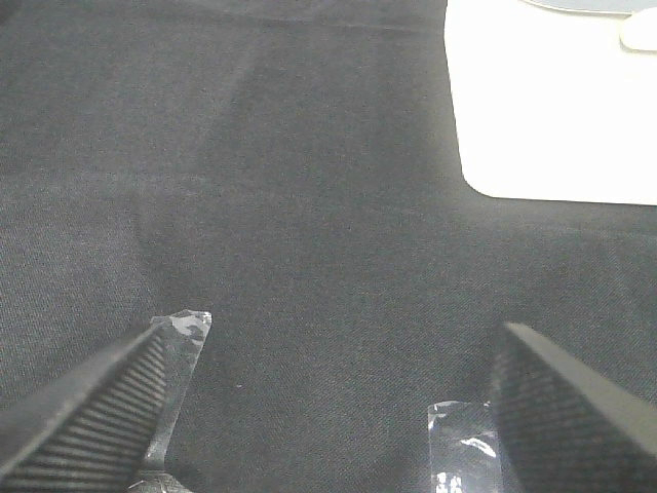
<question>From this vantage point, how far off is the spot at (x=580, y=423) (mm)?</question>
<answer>Approx. 85 mm.</answer>
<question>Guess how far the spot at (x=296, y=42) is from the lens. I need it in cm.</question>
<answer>Approx. 62.2 cm.</answer>
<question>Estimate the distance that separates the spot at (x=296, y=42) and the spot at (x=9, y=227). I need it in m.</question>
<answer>Approx. 0.369 m.</answer>
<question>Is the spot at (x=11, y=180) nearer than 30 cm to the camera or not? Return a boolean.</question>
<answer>False</answer>
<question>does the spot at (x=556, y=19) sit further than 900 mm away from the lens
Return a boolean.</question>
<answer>False</answer>
